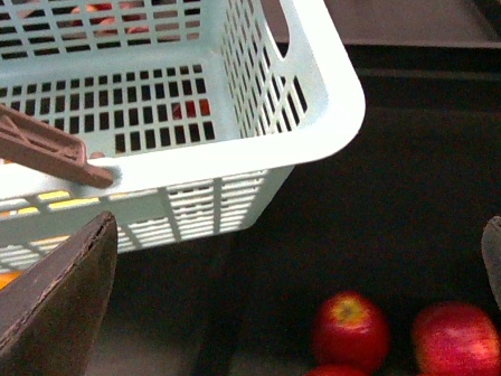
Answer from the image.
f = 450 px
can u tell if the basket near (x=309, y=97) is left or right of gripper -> right
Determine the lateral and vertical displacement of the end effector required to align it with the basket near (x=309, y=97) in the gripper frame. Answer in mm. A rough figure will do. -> right 16 mm; down 35 mm
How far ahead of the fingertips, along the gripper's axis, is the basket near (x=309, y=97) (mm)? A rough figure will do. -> approximately 140 mm
